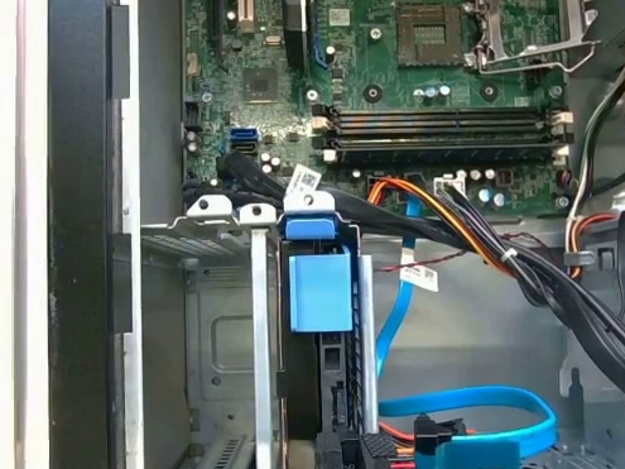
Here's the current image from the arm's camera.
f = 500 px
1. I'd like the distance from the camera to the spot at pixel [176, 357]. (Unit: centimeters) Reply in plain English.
Seen from the camera, the spot at pixel [176, 357] lies at a depth of 28.6 centimeters.
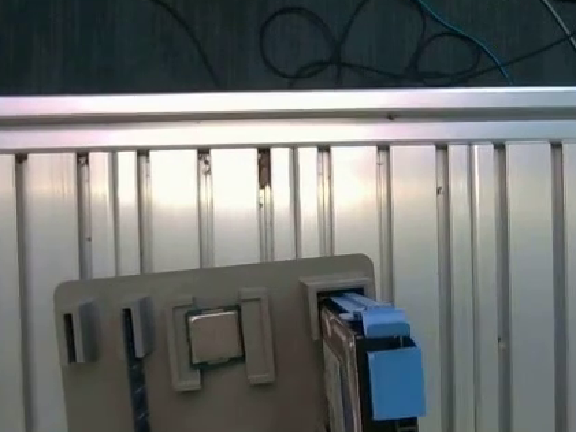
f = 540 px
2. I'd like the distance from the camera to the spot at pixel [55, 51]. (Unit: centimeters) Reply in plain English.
Seen from the camera, the spot at pixel [55, 51] lies at a depth of 121.3 centimeters.
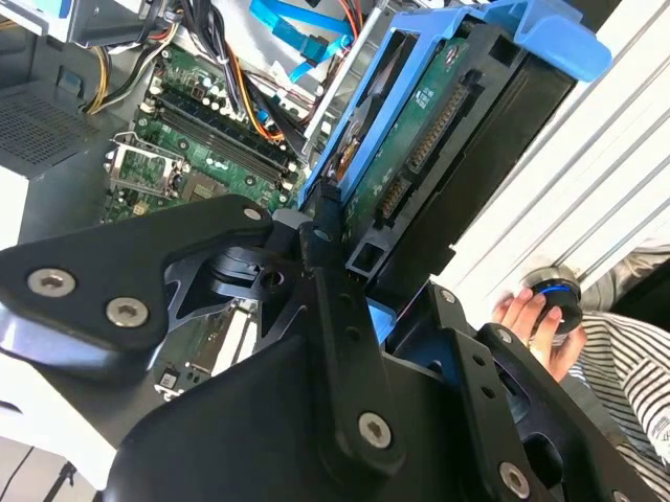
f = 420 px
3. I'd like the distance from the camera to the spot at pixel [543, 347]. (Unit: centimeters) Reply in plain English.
Seen from the camera, the spot at pixel [543, 347] lies at a depth of 45.9 centimeters.
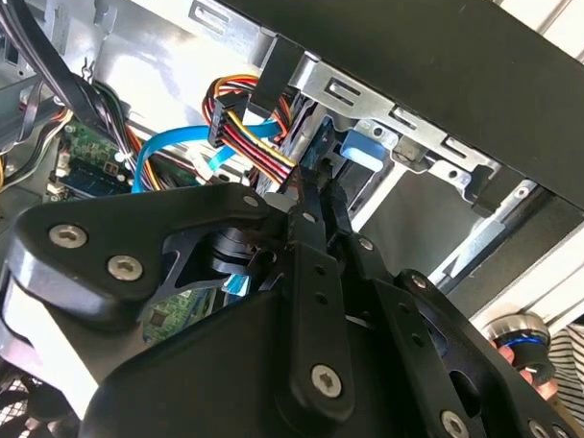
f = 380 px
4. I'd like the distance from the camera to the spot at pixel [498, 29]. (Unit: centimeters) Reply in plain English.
Seen from the camera, the spot at pixel [498, 29] lies at a depth of 10.8 centimeters.
